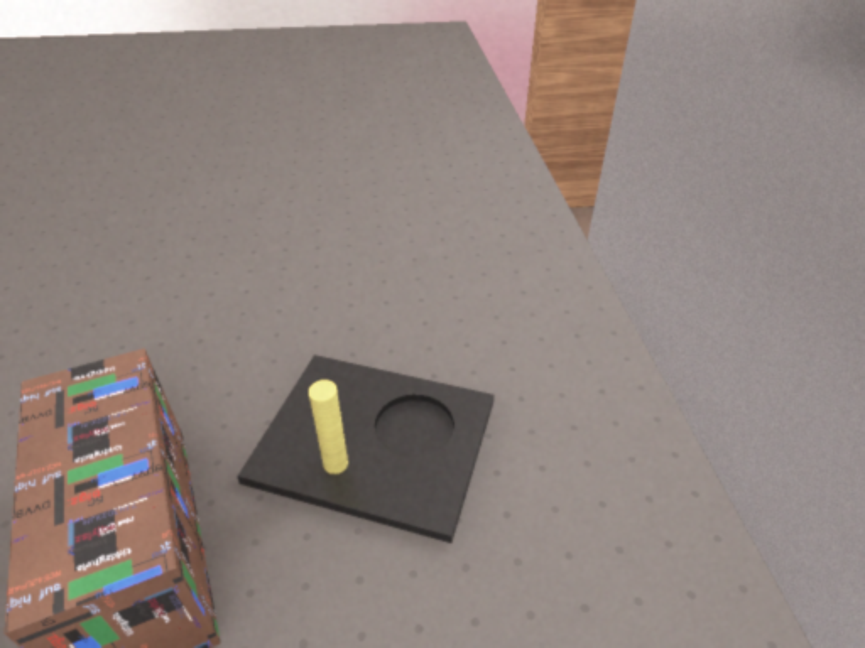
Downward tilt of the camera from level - 42 degrees
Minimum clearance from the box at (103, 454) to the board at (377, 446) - 2.6 centimeters
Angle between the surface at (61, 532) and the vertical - 90 degrees
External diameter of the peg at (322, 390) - 1.4 centimeters
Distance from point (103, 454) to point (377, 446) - 14.9 centimeters
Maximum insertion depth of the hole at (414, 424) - 0.6 centimeters
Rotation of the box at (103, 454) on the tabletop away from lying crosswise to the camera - 66 degrees
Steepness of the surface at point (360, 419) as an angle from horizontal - 0 degrees
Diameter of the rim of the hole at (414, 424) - 5.0 centimeters
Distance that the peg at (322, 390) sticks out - 6.5 centimeters
